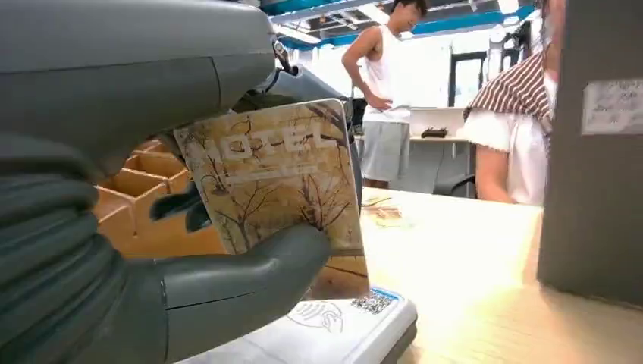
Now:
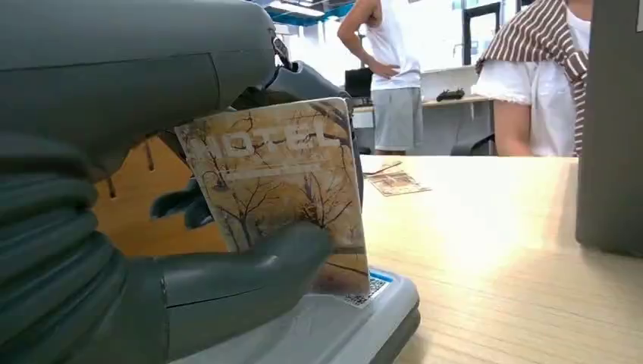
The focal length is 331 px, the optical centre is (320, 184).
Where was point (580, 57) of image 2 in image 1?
[551, 117]
